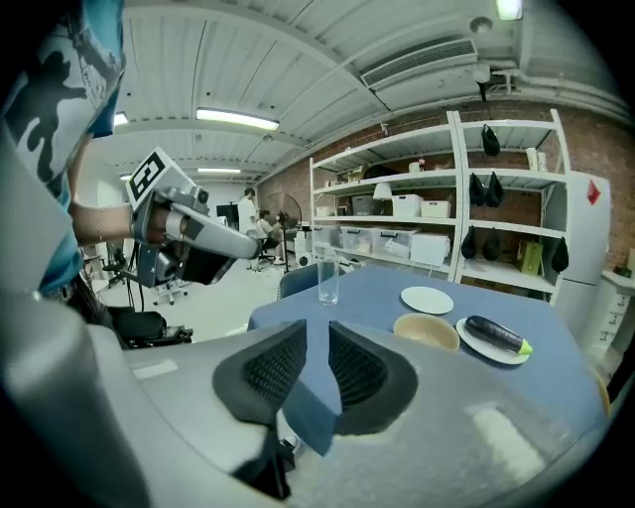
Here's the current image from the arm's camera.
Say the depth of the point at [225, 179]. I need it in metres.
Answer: The camera is separated from the point at [225, 179] by 4.51 m.
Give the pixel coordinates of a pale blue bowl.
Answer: I can't find the pale blue bowl in this picture.
